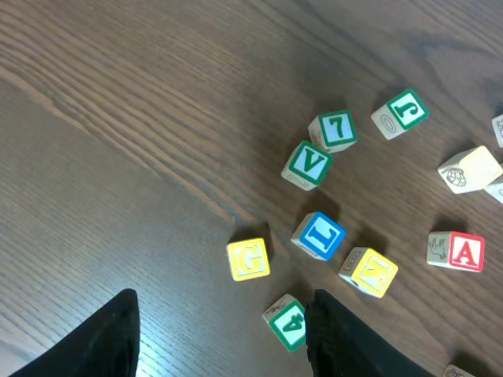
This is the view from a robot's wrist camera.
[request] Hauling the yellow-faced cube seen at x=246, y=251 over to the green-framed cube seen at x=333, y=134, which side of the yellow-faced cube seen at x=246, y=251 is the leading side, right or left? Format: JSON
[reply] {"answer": "right"}
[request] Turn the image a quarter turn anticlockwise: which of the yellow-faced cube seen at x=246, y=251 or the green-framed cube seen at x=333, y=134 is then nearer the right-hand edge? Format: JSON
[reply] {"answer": "the yellow-faced cube"}
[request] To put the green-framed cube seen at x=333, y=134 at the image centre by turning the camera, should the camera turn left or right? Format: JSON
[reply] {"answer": "right"}
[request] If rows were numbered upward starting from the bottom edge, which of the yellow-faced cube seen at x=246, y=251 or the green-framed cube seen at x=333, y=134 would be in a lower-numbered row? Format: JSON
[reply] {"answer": "the yellow-faced cube"}
